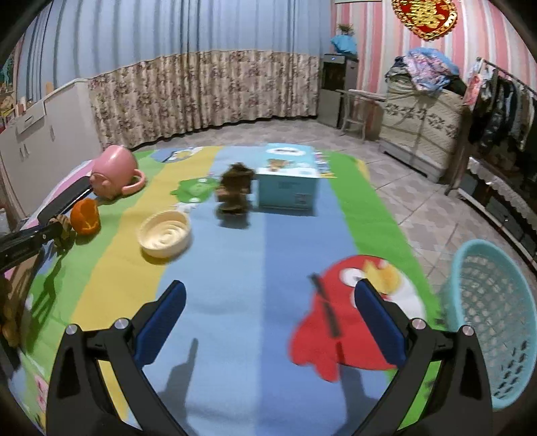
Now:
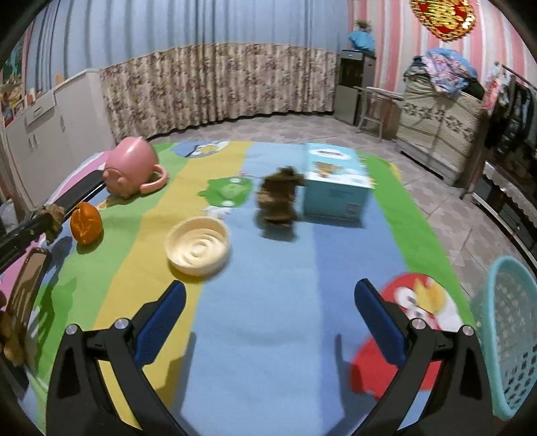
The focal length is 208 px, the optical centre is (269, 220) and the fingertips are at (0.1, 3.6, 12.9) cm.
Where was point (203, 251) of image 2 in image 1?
[169, 238]
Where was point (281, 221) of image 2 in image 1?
[234, 211]
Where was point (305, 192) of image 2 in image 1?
[259, 185]
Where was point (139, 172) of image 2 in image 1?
[120, 176]
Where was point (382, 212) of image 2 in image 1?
[337, 202]
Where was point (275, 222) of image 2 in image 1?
[230, 212]
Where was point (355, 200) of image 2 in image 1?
[304, 190]
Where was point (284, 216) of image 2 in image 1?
[236, 207]
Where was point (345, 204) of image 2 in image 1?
[294, 194]
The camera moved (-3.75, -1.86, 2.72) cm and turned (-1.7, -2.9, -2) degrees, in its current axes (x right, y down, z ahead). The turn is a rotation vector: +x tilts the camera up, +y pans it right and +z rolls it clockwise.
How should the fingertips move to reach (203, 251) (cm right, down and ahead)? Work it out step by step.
In image 1: (169, 238)
Lens distortion: small
Without the rotation = (169, 238) rotated by (1.7, 2.9, 2) degrees = (181, 228)
Disparity in y = 228 - 251 = -23 px
Pixels from centre = 228 - 220 = 8 px
Depth = (focal length * move down - pixels from centre * move ahead) / disparity = (208 * (-1.86) - 8 * 2.72) / (-23) = (-386.88 - 21.76) / (-23) = -408.64 / (-23) = 17.8 cm
Right of the camera ~ -5.9 cm
Down from the camera ~ 2.8 cm
Offset = (right, down, depth) - fingertips = (-5.9, 2.8, 17.8) - (0.1, 3.6, 12.9) = (-6.0, -0.8, 4.9) cm
Between the fingers? no
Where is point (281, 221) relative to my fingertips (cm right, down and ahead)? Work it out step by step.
In image 1: (234, 211)
Lens distortion: small
Without the rotation = (234, 211) rotated by (1.7, 2.9, 2) degrees = (245, 204)
Disparity in x = 245 - 281 = -36 px
Pixels from centre = 245 - 269 = -24 px
Depth = (focal length * move right - pixels from centre * move ahead) / disparity = (208 * (-3.75) - (-24) * 2.72) / (-36) = (-780 - (-65.28)) / (-36) = -714.72 / (-36) = 19.9 cm
Right of the camera = (x - centre x) * depth / focal length = (281 - 269) * 19.9 / 208 = 1.1 cm
Down from the camera = (y - centre y) * depth / focal length = (221 - 220) * 19.9 / 208 = 0.1 cm
Offset = (right, down, depth) - fingertips = (1.1, 0.1, 19.9) - (0.1, 3.6, 12.9) = (1.0, -3.5, 7.0) cm
Between the fingers? no
